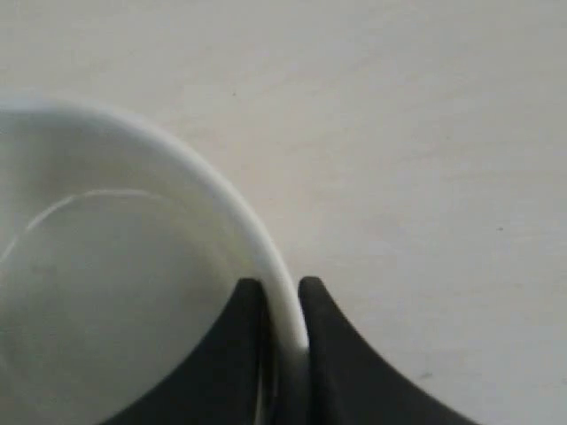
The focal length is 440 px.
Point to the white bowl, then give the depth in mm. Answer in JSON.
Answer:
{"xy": [115, 265], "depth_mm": 133}

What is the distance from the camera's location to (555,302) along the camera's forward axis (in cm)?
12.1

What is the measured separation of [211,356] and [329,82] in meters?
0.08

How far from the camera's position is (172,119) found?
0.13 metres

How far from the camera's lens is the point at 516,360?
12.4 centimetres

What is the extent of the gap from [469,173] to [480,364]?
2.14 inches

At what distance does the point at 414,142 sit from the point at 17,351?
13.5 cm

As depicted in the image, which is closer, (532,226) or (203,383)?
(203,383)

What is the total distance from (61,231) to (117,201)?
0.064 ft

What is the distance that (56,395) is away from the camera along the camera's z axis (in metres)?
0.14

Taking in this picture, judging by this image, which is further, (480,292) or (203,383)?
(480,292)

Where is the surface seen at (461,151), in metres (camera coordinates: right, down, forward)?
(0.050, -0.012, 0.123)

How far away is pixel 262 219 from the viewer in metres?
0.13

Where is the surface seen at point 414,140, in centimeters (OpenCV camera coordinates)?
(3.7, -1.5, 12.4)

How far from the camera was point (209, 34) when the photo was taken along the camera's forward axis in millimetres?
131

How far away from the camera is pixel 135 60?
0.14 m

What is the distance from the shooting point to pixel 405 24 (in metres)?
0.12
